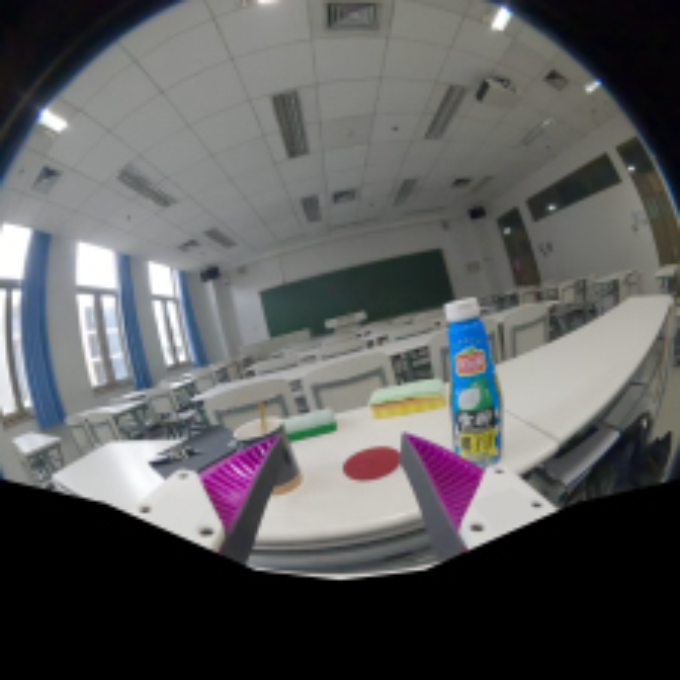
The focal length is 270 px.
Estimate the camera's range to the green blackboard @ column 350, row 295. ~19.6 ft.
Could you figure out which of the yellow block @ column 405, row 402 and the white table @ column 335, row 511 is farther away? The yellow block.
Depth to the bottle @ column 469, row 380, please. ~0.8 ft.
